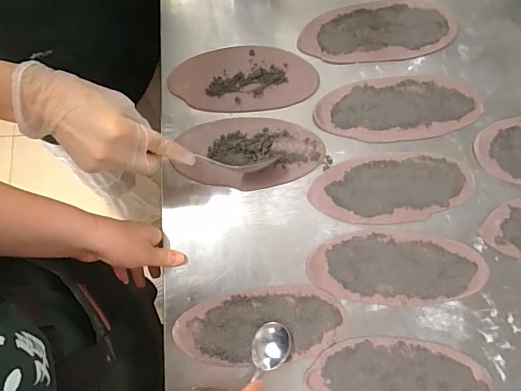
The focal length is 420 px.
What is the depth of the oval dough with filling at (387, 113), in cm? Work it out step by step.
Endpoints: (313, 117), (482, 102)
Physical span ≈ 21.8 cm
Span in the image = √((482 − 313)² + (117 − 102)²) = 170 px
Distance from the camera = focal length × physical span ÷ span in the image = 420 × 21.8 ÷ 170 = 53.9 cm
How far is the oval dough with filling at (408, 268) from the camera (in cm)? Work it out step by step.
Endpoints: (306, 269), (489, 269)
Physical span ≈ 21.8 cm
Span in the image = 489 − 306 = 183 px
Distance from the camera = focal length × physical span ÷ span in the image = 420 × 21.8 ÷ 183 = 50.0 cm
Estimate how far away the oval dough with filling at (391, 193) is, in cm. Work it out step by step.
Endpoints: (307, 193), (475, 183)
Physical span ≈ 20.7 cm
Span in the image = √((475 − 307)² + (193 − 183)²) = 168 px
Distance from the camera = focal length × physical span ÷ span in the image = 420 × 20.7 ÷ 168 = 51.8 cm
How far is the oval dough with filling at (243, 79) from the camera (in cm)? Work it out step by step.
Endpoints: (166, 79), (319, 78)
Physical span ≈ 19.8 cm
Span in the image = √((319 − 166)² + (79 − 78)²) = 153 px
Distance from the camera = focal length × physical span ÷ span in the image = 420 × 19.8 ÷ 153 = 54.4 cm
